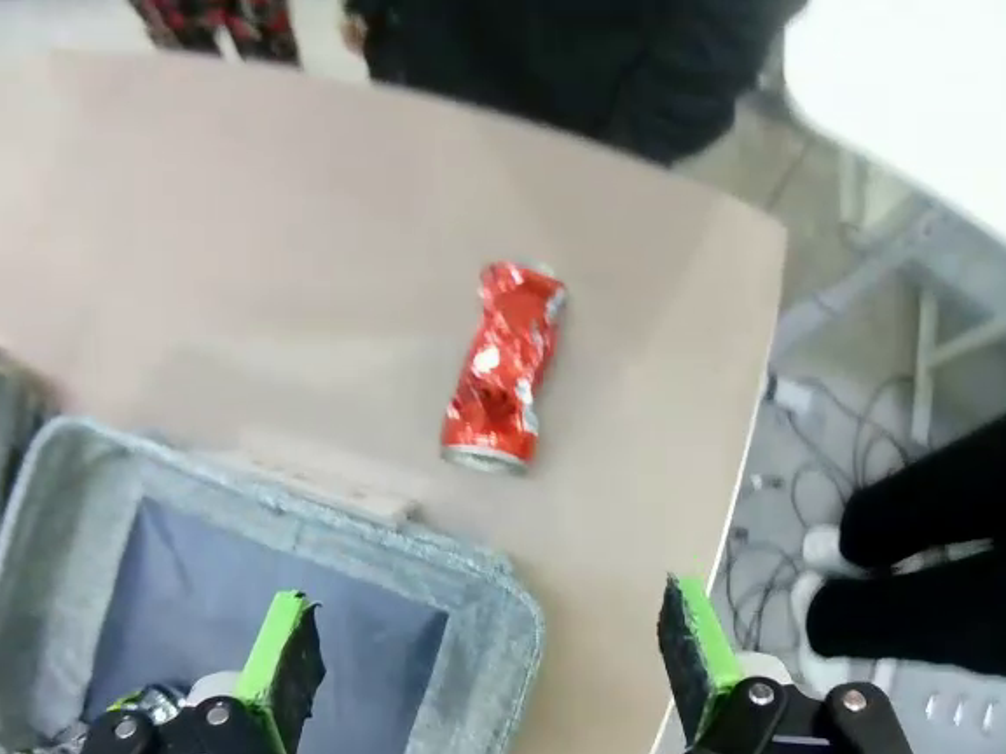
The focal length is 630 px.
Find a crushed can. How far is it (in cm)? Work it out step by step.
Location: (507, 367)
Edges: (466, 357), (544, 376)
Span in the image = √((544 - 466)² + (376 - 357)²) = 80 px
True span ≈ 4.6 cm
Depth = focal length × true span / span in the image = 630 × 4.6 / 80 = 36.2 cm
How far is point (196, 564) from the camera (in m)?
0.351
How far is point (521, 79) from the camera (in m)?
0.465
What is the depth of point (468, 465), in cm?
37.8
